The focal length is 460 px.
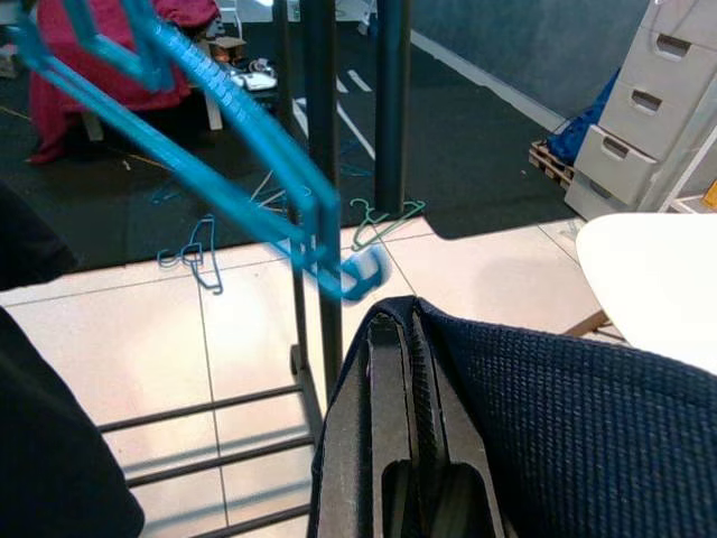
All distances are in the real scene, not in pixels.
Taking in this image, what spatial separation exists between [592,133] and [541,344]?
1.489 m

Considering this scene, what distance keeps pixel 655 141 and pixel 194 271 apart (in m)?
1.243

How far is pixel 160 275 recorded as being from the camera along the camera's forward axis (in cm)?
115.1

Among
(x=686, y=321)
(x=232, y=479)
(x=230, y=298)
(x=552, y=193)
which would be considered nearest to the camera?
(x=686, y=321)

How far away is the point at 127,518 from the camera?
53.2cm

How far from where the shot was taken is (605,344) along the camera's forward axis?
6.2cm

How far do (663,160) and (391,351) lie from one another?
53.63 inches

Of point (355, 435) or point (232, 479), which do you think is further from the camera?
point (232, 479)

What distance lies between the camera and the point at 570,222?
1400mm

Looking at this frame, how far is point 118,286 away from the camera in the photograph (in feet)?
3.662

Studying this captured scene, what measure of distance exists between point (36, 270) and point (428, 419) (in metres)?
0.395

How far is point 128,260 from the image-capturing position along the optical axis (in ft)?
3.870

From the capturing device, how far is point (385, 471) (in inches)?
2.53

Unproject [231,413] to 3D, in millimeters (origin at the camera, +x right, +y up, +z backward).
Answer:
(-247, -292, -885)

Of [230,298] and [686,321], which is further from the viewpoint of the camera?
[230,298]

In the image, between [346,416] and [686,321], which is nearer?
[346,416]

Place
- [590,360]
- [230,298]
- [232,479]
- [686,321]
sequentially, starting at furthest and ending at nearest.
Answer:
[230,298] > [232,479] > [686,321] > [590,360]

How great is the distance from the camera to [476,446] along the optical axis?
6.7cm

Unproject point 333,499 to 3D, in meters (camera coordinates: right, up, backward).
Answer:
(-0.003, -0.032, -0.061)

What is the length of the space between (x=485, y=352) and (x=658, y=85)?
4.568 feet

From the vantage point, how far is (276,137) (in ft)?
0.555

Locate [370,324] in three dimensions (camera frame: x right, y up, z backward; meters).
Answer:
(0.002, -0.012, -0.089)

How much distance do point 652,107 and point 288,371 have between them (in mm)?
1139
